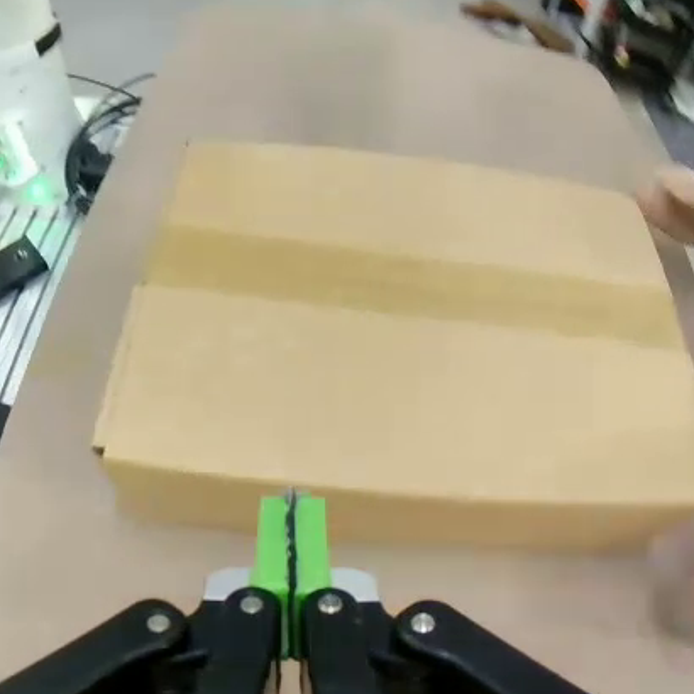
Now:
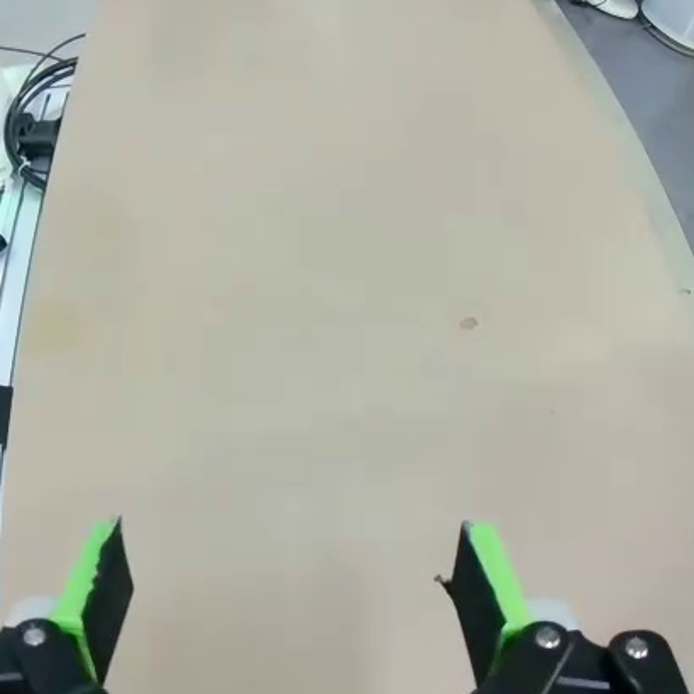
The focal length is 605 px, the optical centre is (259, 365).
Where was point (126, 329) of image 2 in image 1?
[136, 367]
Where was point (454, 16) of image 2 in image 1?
[530, 95]
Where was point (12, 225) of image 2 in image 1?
[57, 253]
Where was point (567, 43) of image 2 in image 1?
[651, 148]
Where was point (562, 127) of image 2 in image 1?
[629, 219]
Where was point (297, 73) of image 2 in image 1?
[359, 134]
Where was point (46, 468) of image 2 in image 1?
[26, 494]
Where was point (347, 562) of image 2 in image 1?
hidden
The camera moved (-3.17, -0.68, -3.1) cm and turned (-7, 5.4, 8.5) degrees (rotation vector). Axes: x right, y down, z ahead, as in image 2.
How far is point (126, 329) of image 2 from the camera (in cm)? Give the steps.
Same point in image 1: (136, 367)
Lens distortion: small
Without the rotation = (136, 367) rotated by (7, -5.4, -8.5) degrees = (71, 315)
Parallax in x = 71 − 126 = -55 px
Pixels from centre = 71 − 259 = -188 px
Depth = (focal length × move right − pixels from centre × move ahead) / parallax = (605 × (-3.17) − (-188) × (-3.1)) / (-55) = (-1917.85 − 582.8) / (-55) = -2500.65 / (-55) = 45.5 cm
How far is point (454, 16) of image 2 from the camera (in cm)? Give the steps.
Same point in image 1: (530, 95)
Lens distortion: too large to triangulate
Depth ≈ 65.2 cm
